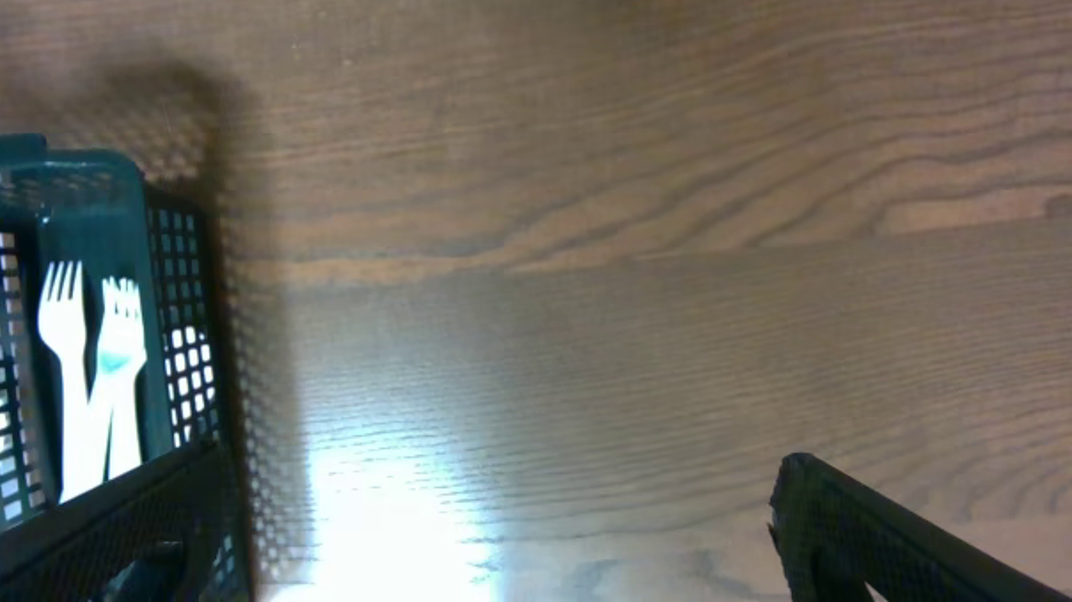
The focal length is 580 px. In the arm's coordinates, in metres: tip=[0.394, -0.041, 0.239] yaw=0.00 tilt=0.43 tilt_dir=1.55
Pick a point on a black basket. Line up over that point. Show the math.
Black basket: pixel (39, 205)
Spot straight below the gripper: (496, 337)
Gap right in the image ≈ -0.257 m
Gap up in the image ≈ 0.075 m
Image right, in the arm's axes = (cos(yaw), sin(yaw)) = (cos(0.00), sin(0.00)) = (1.000, 0.000)
Image up, in the arm's axes = (-sin(yaw), cos(yaw)) = (0.000, 1.000)
Move = gap right × image right + gap up × image up = -0.257 × (1.000, 0.000) + 0.075 × (0.000, 1.000) = (-0.257, 0.075) m
Target = tip + move = (0.394, -0.041) + (-0.257, 0.075) = (0.137, 0.034) m
Length of the move = √((-0.257)² + 0.075²) = 0.268 m
Already lined up (within 0.02 m)? 0.268 ≥ 0.02, so no
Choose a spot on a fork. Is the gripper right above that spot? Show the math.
Fork: pixel (61, 301)
Spot straight below the gripper: (496, 337)
Gap right in the image ≈ -0.256 m
Gap up in the image ≈ 0.020 m
Image right, in the arm's axes = (cos(yaw), sin(yaw)) = (cos(0.00), sin(0.00)) = (1.000, 0.000)
Image up, in the arm's axes = (-sin(yaw), cos(yaw)) = (0.000, 1.000)
Move = gap right × image right + gap up × image up = -0.256 × (1.000, 0.000) + 0.020 × (0.000, 1.000) = (-0.256, 0.020) m
Target = tip + move = (0.394, -0.041) + (-0.256, 0.020) = (0.138, -0.021) m
Length of the move = √((-0.256)² + 0.020²) = 0.257 m
Lined up (within 0.02 m)? 0.257 ≥ 0.02, so no
